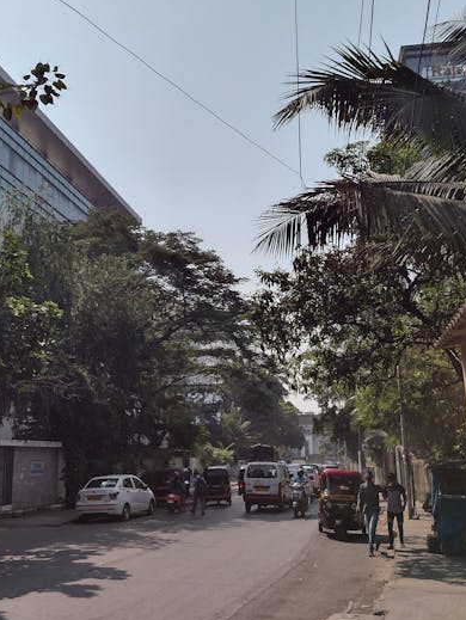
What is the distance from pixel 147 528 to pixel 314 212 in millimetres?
15020

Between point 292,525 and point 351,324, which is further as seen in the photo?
point 292,525

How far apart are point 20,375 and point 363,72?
51.3 feet

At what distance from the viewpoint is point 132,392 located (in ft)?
102

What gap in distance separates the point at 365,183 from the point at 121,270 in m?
22.6

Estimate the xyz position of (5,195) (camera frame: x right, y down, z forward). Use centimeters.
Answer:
(-953, -480, 2830)

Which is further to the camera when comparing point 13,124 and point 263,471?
point 13,124

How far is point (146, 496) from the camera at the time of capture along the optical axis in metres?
25.8

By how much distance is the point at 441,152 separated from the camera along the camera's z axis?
28.5 feet

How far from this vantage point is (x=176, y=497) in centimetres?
2696

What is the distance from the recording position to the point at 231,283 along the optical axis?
3578cm

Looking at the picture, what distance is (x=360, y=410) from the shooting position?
27145 millimetres

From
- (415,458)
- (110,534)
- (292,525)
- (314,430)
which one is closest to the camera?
(110,534)

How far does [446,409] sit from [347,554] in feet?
37.6

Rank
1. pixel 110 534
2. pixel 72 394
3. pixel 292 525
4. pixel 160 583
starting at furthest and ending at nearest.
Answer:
pixel 72 394
pixel 292 525
pixel 110 534
pixel 160 583

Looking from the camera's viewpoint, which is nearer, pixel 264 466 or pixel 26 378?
pixel 26 378

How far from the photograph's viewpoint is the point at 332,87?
28.9ft

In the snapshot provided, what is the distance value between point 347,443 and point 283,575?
53.1 metres

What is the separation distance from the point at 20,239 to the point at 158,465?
757 inches

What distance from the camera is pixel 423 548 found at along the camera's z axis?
1567cm

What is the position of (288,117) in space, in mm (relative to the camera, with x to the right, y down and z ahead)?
(720, -2503, 8917)

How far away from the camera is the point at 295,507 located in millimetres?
25025

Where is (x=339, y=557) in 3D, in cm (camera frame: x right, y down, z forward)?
(232, 537, 1476)
